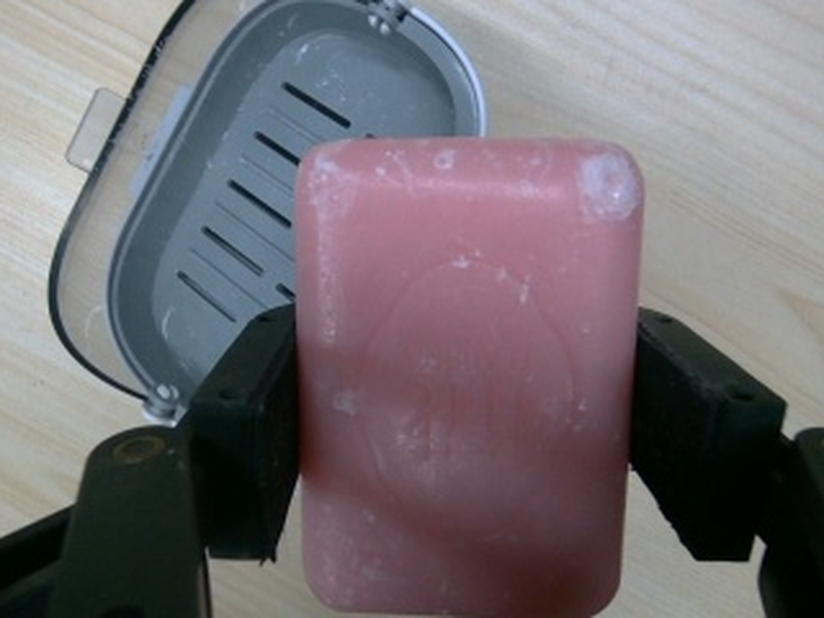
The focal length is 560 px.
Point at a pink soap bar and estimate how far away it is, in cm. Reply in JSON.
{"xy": [469, 235], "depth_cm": 7.2}
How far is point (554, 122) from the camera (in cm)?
18.4
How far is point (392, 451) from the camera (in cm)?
7.6
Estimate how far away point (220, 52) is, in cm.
15.6
